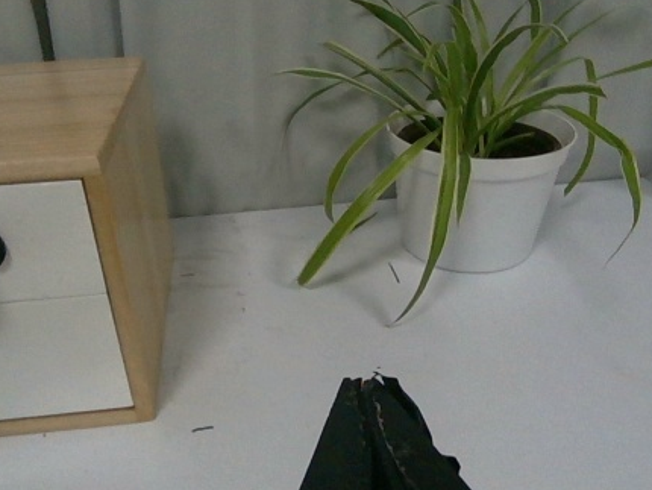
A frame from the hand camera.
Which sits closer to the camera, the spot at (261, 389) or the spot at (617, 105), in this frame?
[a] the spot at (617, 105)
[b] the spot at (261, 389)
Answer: [b] the spot at (261, 389)
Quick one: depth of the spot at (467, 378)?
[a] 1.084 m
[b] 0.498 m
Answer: [b] 0.498 m
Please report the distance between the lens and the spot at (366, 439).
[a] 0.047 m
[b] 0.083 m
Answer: [b] 0.083 m
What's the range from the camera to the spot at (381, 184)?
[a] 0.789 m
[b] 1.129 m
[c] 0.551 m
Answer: [c] 0.551 m
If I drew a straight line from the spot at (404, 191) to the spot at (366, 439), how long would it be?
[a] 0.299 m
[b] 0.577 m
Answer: [b] 0.577 m
